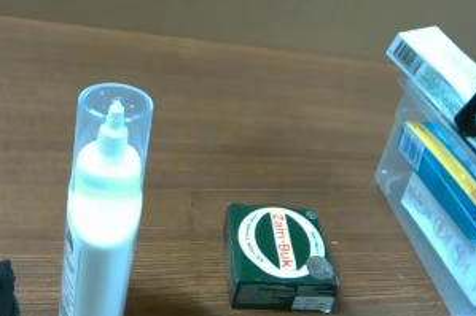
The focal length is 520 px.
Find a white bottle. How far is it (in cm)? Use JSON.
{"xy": [105, 181], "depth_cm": 20.3}
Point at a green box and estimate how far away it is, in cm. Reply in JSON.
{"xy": [284, 278], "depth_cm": 29.9}
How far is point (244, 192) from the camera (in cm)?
39.4
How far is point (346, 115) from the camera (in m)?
0.543
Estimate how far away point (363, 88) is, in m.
0.610
